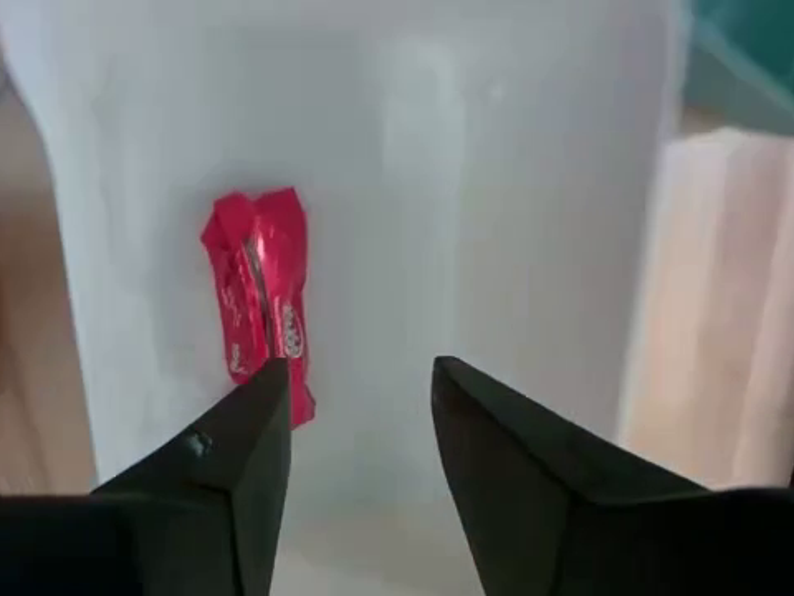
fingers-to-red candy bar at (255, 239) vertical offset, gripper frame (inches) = up: 0.6
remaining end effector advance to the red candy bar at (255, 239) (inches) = 2.4
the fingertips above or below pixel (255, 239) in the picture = below
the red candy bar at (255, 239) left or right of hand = left
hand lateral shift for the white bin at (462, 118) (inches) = right: 1.5
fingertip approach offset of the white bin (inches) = 4.1
